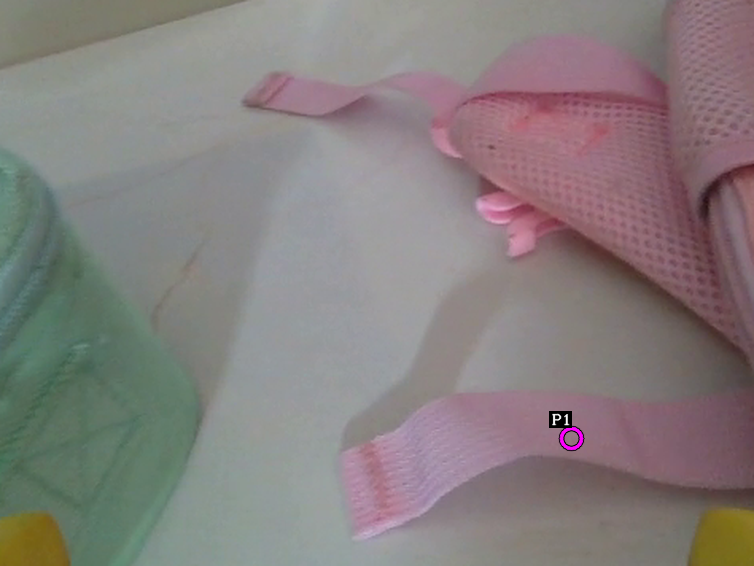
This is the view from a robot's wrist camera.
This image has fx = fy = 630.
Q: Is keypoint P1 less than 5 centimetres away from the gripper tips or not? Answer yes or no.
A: No.
